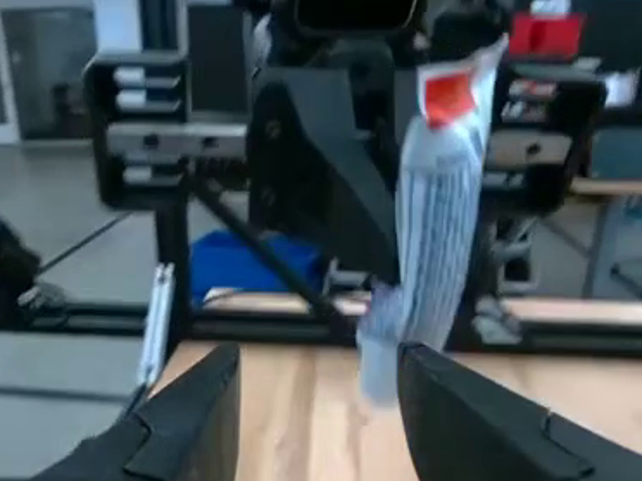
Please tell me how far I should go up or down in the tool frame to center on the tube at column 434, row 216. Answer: 0.023 meters up
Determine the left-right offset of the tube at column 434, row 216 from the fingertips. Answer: 0.028 meters to the right
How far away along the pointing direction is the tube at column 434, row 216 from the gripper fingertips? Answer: 0.027 meters
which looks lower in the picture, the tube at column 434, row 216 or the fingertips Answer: the fingertips
